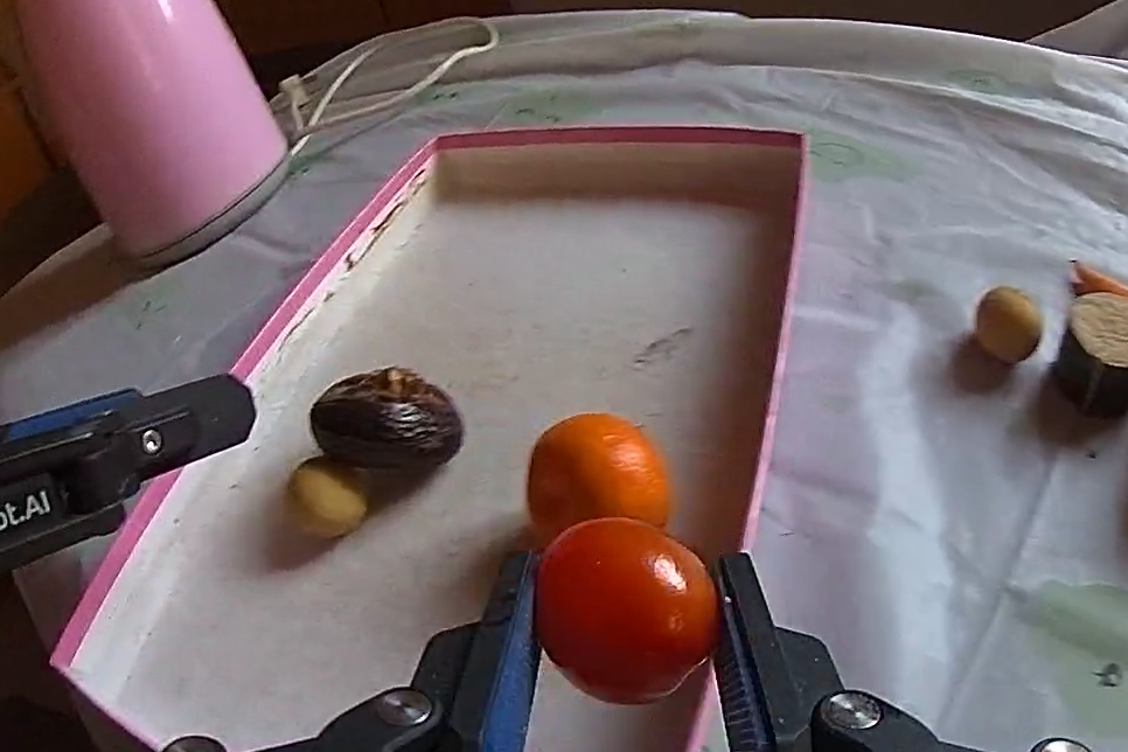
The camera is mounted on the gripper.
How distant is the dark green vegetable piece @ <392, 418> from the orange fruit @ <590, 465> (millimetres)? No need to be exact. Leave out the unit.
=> 69
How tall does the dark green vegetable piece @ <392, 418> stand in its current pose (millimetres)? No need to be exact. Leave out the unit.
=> 38
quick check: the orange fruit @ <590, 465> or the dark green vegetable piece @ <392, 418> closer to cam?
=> orange fruit
